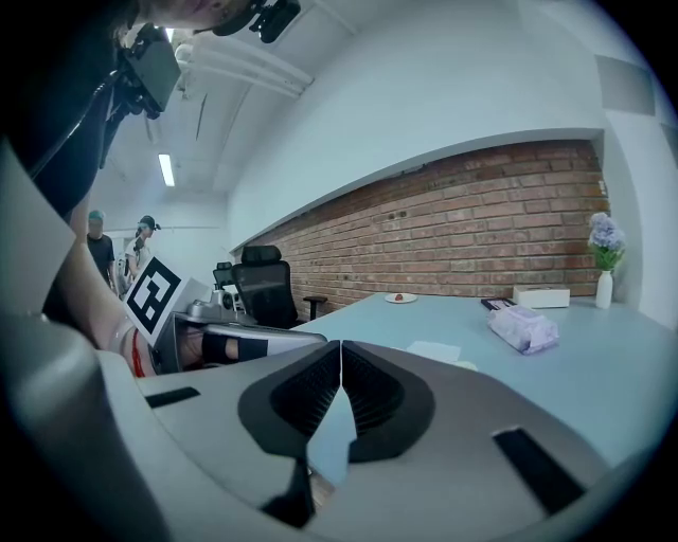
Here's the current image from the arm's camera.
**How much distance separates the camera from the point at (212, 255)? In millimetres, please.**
3240 millimetres

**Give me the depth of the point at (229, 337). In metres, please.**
0.104 metres

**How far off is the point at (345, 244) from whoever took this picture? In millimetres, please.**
1122 millimetres

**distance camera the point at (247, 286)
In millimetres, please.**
1157 millimetres

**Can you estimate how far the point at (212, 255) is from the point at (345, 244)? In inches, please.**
149.2 inches

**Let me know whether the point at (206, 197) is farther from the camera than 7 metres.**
No

